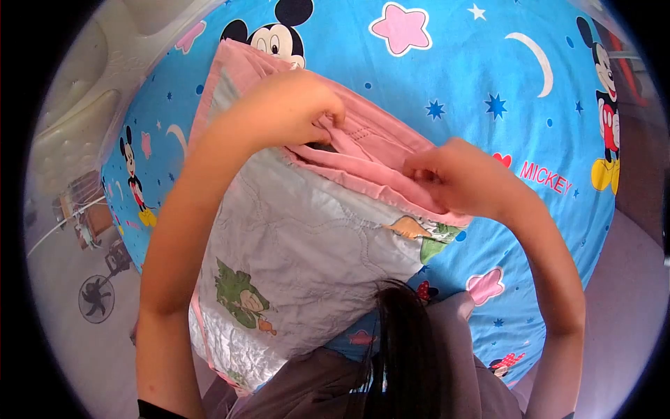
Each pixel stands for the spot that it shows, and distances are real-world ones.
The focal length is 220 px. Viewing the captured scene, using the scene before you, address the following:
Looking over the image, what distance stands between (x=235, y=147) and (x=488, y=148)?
0.272 metres

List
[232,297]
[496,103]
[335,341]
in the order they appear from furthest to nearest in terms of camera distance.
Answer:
[335,341], [232,297], [496,103]

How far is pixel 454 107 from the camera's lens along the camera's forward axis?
8.26 inches

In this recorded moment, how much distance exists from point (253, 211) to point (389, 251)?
0.207 m

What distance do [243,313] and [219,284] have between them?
0.102 metres

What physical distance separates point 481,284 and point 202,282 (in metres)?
0.659

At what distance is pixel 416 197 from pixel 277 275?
27.6 centimetres

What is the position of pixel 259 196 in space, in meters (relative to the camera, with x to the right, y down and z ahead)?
(-0.132, -0.029, 0.287)

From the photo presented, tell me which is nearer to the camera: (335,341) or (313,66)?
(313,66)

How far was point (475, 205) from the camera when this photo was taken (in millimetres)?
162

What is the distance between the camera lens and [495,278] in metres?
0.310

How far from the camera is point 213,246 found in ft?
1.220

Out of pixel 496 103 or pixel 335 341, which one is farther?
pixel 335 341

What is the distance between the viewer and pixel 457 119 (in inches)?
8.49

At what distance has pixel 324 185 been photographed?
0.750 ft

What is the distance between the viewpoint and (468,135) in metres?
0.220

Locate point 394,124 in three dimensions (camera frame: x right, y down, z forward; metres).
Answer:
(0.050, -0.109, 0.235)

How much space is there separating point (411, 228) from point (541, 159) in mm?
219

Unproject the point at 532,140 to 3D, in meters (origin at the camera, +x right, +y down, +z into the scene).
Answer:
(0.237, -0.100, 0.193)

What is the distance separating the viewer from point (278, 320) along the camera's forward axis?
1.453 feet

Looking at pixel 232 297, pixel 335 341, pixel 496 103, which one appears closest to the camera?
pixel 496 103

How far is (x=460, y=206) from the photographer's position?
0.175m
